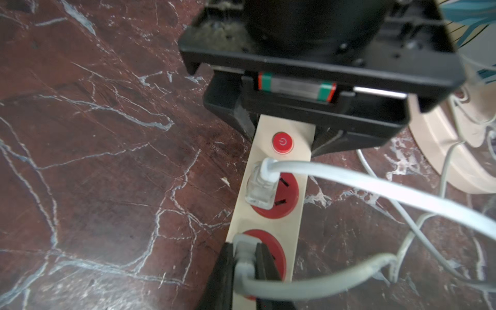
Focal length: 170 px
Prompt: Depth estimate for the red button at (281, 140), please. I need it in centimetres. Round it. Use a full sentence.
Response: The red button at (281, 140) lies at roughly 14 centimetres from the camera.

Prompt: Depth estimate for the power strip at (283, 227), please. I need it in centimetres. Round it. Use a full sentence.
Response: The power strip at (283, 227) lies at roughly 12 centimetres from the camera.

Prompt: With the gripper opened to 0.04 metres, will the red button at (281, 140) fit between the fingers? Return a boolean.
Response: true

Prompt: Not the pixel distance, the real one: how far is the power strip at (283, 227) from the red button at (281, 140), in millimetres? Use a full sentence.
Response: Measured point to point, the power strip at (283, 227) and the red button at (281, 140) are 59 millimetres apart.

